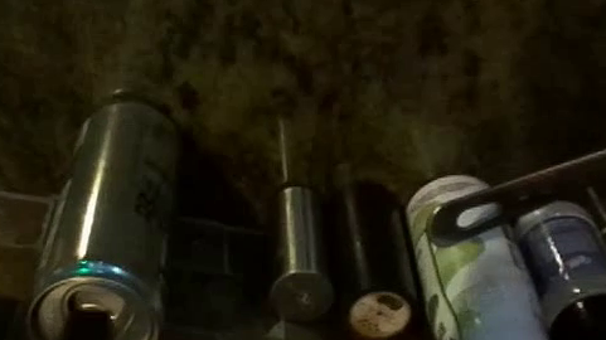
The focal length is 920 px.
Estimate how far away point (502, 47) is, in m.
0.46
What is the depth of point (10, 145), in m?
0.51
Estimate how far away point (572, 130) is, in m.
0.49
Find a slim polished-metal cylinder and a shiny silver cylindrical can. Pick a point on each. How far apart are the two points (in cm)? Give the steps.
Slim polished-metal cylinder: pixel (301, 290), depth ≈ 45.9 cm
Shiny silver cylindrical can: pixel (100, 273), depth ≈ 37.3 cm
Difference across the image ≈ 9.3 cm
Depth difference = 45.9 - 37.3 = 8.6 cm
Straight-line distance = √(difference across the image² + depth difference²) = √(9.3² + 8.6²) = 12.7 cm
